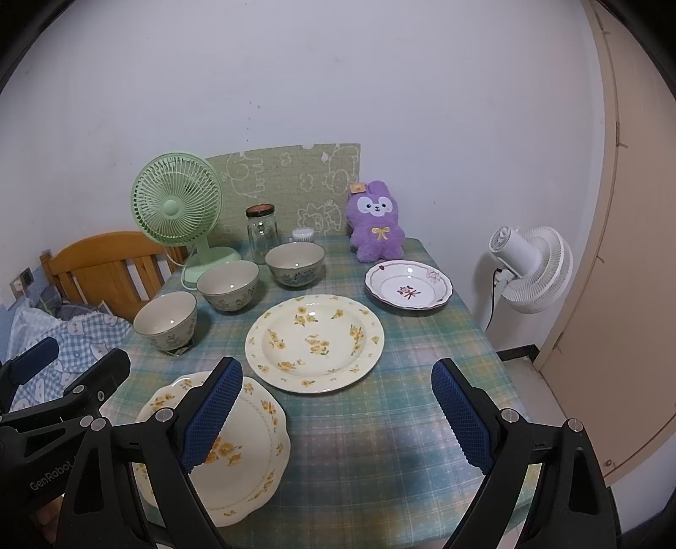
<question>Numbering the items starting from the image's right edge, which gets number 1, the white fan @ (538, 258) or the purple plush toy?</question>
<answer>The white fan.</answer>
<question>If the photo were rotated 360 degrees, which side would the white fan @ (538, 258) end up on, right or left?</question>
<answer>Right.</answer>
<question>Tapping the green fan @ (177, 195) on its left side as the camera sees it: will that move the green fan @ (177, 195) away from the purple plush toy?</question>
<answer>No.</answer>
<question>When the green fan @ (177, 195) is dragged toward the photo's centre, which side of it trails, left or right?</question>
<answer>Left.</answer>
